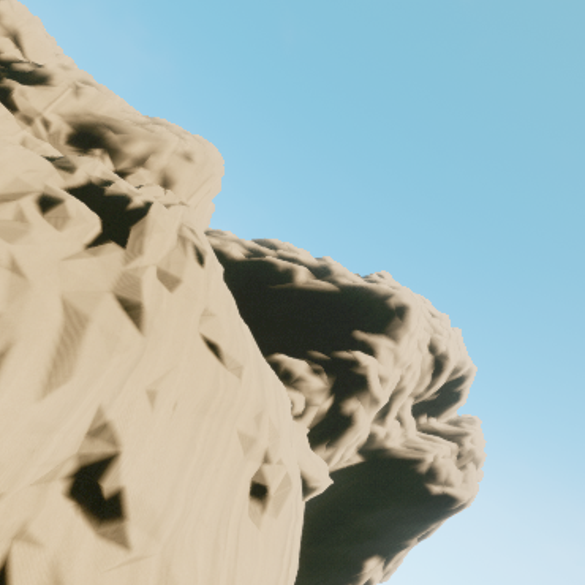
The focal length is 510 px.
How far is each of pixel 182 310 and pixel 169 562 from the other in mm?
5372

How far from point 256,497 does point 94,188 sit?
1040 centimetres

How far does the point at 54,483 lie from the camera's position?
29.1 ft

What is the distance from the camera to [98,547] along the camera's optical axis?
9.40m

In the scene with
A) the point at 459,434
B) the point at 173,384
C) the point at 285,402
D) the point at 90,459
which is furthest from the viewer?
the point at 459,434

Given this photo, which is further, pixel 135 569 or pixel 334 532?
pixel 334 532

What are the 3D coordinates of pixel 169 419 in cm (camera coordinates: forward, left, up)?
(1097, 269, -272)

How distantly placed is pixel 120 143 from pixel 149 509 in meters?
15.7

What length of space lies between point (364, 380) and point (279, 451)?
16989 mm

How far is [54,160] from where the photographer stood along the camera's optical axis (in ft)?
52.4

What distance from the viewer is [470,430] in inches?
1692

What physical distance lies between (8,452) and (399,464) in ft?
108

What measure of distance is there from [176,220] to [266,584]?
1051cm

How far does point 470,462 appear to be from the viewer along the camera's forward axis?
1654 inches

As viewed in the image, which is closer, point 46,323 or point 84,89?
point 46,323

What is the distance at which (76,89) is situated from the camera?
22.8 metres

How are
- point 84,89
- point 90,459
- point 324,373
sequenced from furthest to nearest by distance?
point 324,373 → point 84,89 → point 90,459

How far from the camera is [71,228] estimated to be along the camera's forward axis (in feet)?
40.0

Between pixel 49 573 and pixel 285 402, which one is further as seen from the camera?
pixel 285 402

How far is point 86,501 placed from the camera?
30.8 feet

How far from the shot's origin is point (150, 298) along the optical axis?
1132 cm

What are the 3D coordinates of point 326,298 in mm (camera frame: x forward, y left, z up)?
(32956, -2039, -250)

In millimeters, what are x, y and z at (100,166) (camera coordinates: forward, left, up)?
(16856, 6742, 4411)
